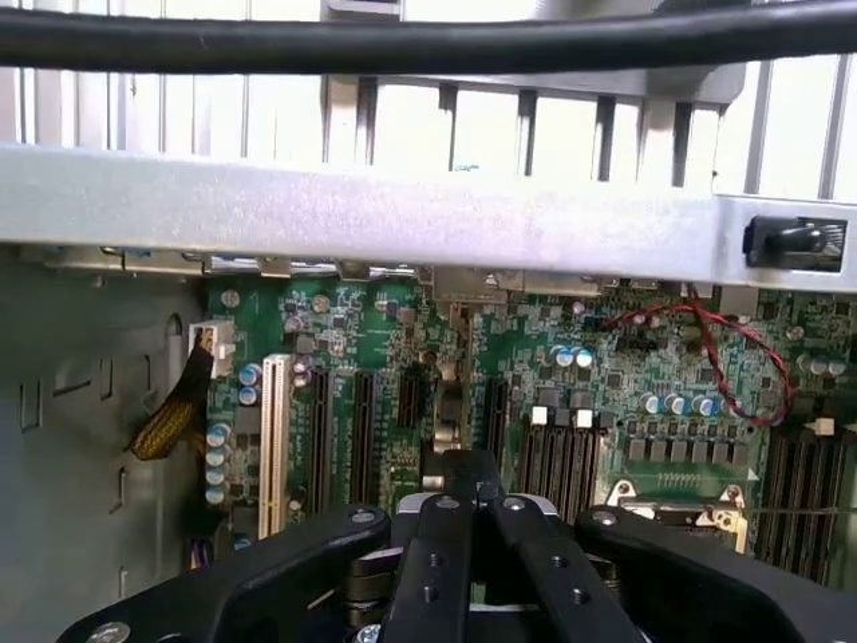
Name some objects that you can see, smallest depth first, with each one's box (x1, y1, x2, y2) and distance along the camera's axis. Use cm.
- silver metal bar: [0, 146, 857, 292]; 9.0 cm
- white expansion slot: [258, 354, 292, 540]; 23.5 cm
- green motherboard: [208, 276, 857, 553]; 23.7 cm
- blue capacitor: [238, 363, 262, 387]; 24.0 cm
- blue capacitor: [573, 347, 593, 368]; 24.1 cm
- blue capacitor: [238, 386, 258, 406]; 24.1 cm
- blue capacitor: [550, 344, 576, 367]; 24.2 cm
- blue capacitor: [205, 445, 230, 468]; 24.3 cm
- blue capacitor: [205, 465, 226, 486]; 24.3 cm
- blue capacitor: [206, 422, 232, 447]; 24.3 cm
- blue capacitor: [205, 485, 226, 505]; 24.4 cm
- blue capacitor: [691, 395, 716, 417]; 24.7 cm
- blue capacitor: [664, 394, 687, 415]; 24.7 cm
- blue capacitor: [639, 392, 660, 414]; 24.8 cm
- blue capacitor: [828, 359, 846, 376]; 24.8 cm
- silver metal bar: [743, 62, 773, 194]; 26.7 cm
- silver metal bar: [818, 55, 852, 200]; 26.9 cm

